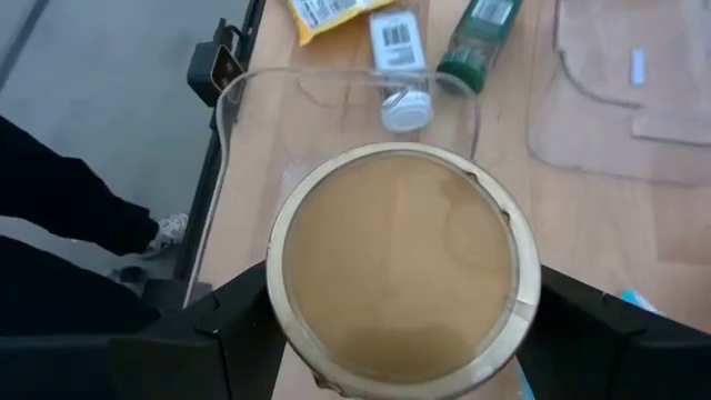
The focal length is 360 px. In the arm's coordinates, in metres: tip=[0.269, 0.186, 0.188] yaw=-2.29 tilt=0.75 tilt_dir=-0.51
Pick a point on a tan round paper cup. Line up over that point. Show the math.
Tan round paper cup: pixel (404, 261)
Spot straight below the gripper: (392, 262)
Error right in the picture ≈ 0.006 m
Error up in the picture ≈ -0.005 m
Picture right, in the arm's axes = (cos(yaw), sin(yaw)) = (cos(-2.29), sin(-2.29)) = (-0.659, -0.752)
Picture up, in the arm's axes = (-sin(yaw), cos(yaw)) = (0.752, -0.659)
Move = error right × picture right + error up × picture up = 0.006 × (-0.659, -0.752) + (-0.005) × (0.752, -0.659) = (-0.008, -0.001) m
Goal = tip + move = (0.269, 0.186) + (-0.008, -0.001) = (0.261, 0.185) m
Distance to move = √((-0.008)² + (-0.001)²) = 0.008 m
Lined up before moving (within 0.02 m)? 0.008 < 0.02, so yes
